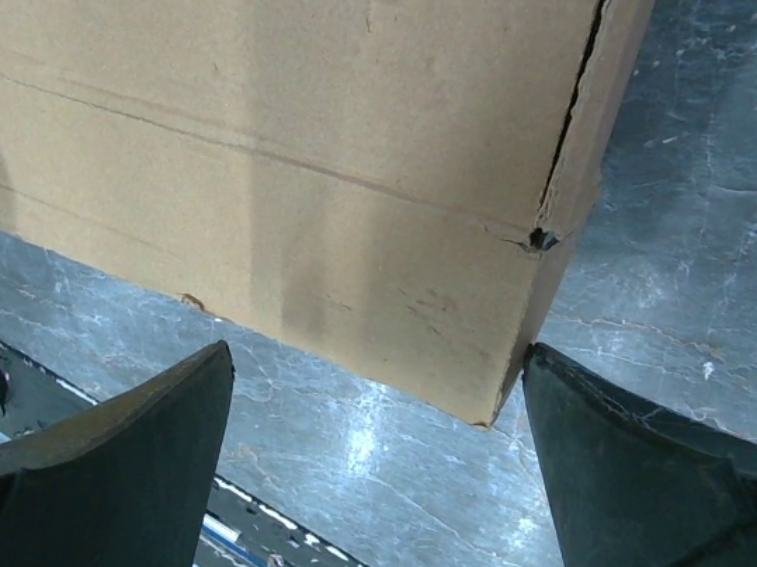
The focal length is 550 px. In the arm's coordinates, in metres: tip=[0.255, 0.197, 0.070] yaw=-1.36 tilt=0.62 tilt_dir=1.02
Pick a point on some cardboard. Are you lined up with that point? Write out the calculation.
Cardboard: pixel (343, 152)
Going straight down, the gripper lands at: (375, 357)
Error right in the image ≈ -0.003 m
Error up in the image ≈ 0.057 m
Image right, in the arm's axes = (cos(yaw), sin(yaw)) = (cos(-1.36), sin(-1.36)) = (0.209, -0.978)
Image up, in the arm's axes = (-sin(yaw), cos(yaw)) = (0.978, 0.209)
Move = error right · image right + error up · image up = -0.003 · (0.209, -0.978) + 0.057 · (0.978, 0.209) = (0.055, 0.015) m
Target = tip + move = (0.255, 0.197) + (0.055, 0.015) = (0.310, 0.212) m
Distance to move = √(0.055² + 0.015²) = 0.057 m
Lined up (within 0.02 m)? 0.057 ≥ 0.02, so no
